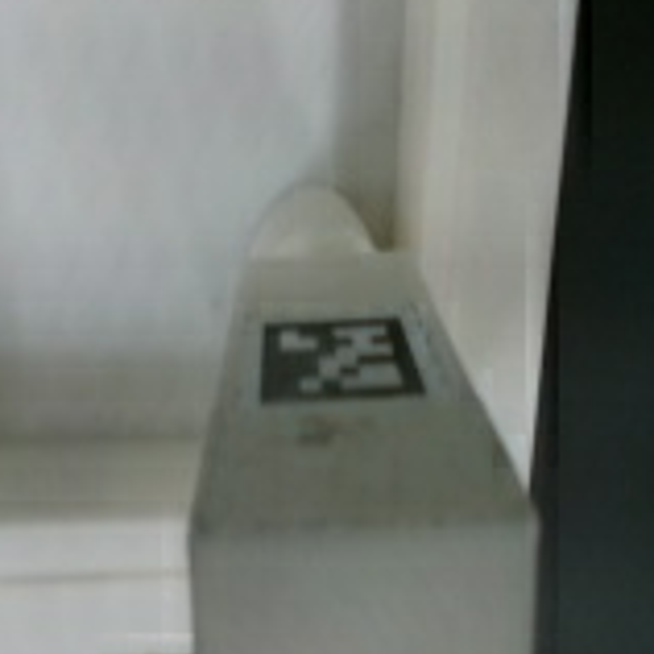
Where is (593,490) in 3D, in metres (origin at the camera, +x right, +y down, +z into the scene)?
(0.072, 0.025, 0.179)

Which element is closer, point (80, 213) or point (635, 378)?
point (80, 213)

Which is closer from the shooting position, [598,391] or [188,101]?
[188,101]

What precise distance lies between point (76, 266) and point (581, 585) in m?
0.141

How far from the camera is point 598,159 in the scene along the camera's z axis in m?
0.163

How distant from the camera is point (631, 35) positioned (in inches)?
6.25

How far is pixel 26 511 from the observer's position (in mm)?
137

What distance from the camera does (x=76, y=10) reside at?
140 mm

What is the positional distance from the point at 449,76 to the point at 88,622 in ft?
0.316

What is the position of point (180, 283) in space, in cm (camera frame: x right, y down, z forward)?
(-3.5, -0.6, 15.3)

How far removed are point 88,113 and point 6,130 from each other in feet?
0.059

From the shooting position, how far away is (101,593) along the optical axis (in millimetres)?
135

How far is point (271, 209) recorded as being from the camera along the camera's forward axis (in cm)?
15.2

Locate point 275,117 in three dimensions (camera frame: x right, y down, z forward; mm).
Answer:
(-12, -27, 149)

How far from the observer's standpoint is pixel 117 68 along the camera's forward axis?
5.63 inches

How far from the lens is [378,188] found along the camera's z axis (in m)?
0.155

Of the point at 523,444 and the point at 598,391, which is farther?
the point at 598,391

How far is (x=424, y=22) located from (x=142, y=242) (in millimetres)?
68

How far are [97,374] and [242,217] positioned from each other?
41 millimetres

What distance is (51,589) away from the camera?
5.25 inches

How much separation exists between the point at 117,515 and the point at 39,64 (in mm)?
58
